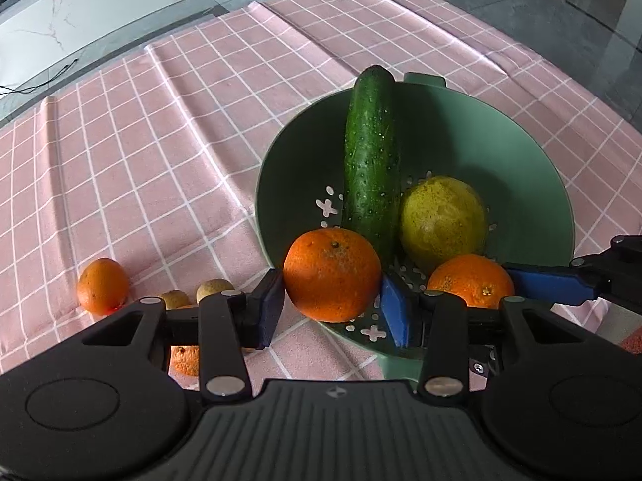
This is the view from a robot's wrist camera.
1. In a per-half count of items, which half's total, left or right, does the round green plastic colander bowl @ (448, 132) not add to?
Left
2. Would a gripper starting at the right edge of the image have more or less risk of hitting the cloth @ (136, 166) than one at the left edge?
Less
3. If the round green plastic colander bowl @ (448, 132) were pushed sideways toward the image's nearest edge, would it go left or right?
Right
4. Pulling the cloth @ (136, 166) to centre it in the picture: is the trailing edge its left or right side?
Left
